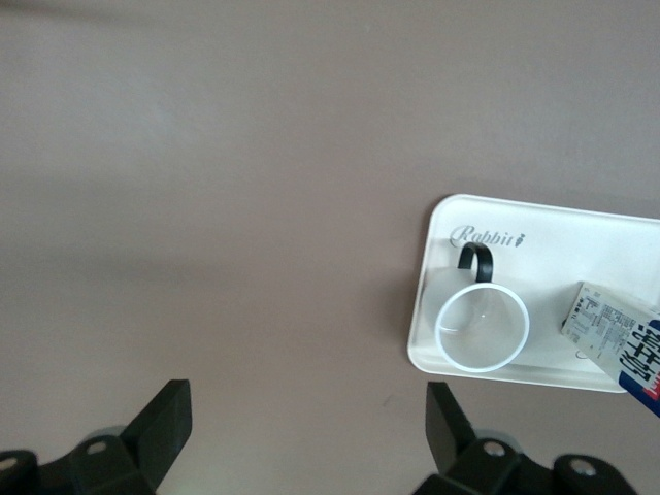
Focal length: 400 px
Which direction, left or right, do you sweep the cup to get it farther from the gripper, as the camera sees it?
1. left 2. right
2
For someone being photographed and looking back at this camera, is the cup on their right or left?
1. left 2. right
1
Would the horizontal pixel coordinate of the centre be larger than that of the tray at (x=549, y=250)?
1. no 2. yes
1
